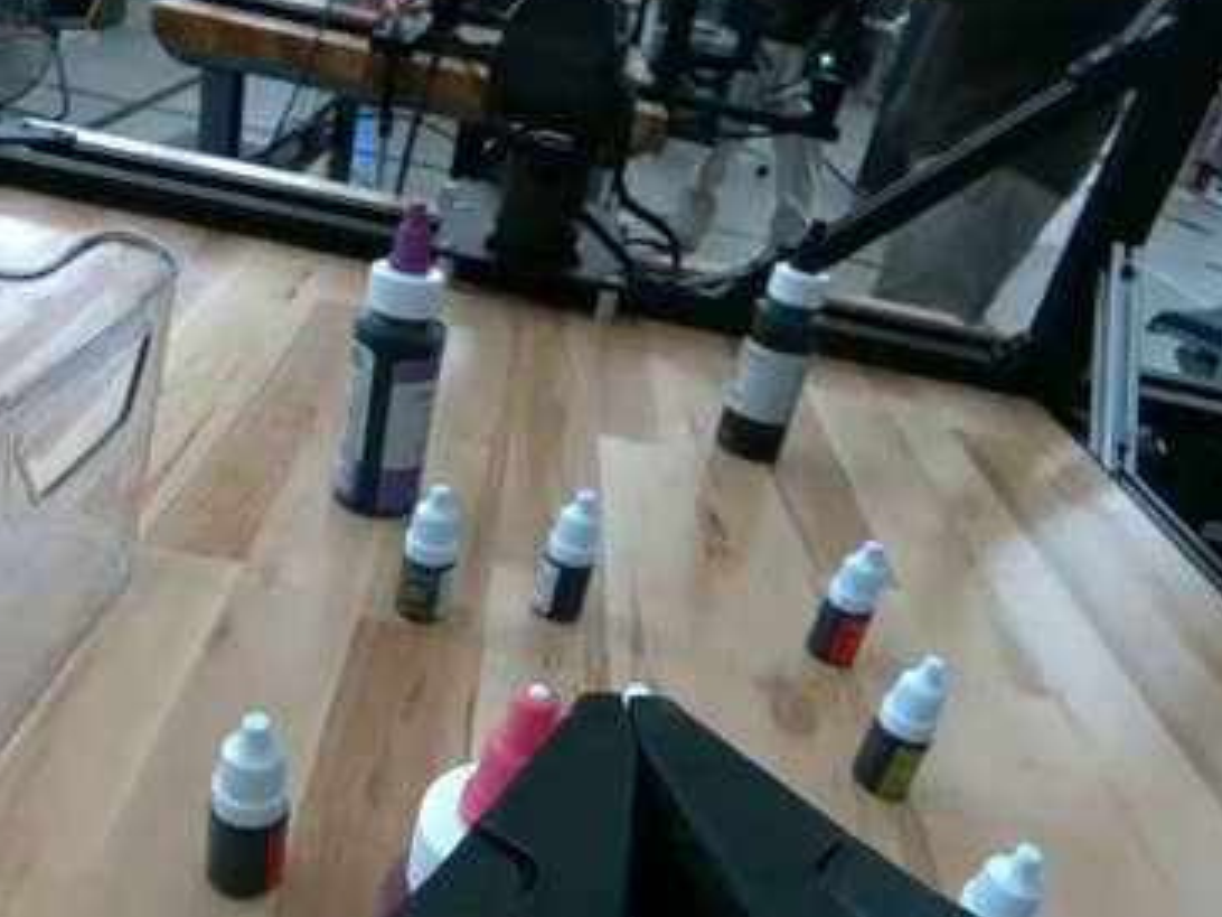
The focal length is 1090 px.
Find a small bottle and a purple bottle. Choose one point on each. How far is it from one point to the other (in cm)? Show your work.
Small bottle: pixel (777, 351), depth ≈ 52.7 cm
Purple bottle: pixel (394, 364), depth ≈ 39.8 cm
Gap across the image ≈ 17.1 cm
Depth gap = 52.7 − 39.8 = 12.9 cm
Total distance = √(gap across the image² + depth gap²) = √(17.1² + 12.9²) = 21.4 cm
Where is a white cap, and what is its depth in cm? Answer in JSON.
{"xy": [1008, 888], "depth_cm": 26.2}
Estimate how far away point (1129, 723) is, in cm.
41.2
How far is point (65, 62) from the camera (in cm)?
376.4
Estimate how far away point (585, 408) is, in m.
0.573
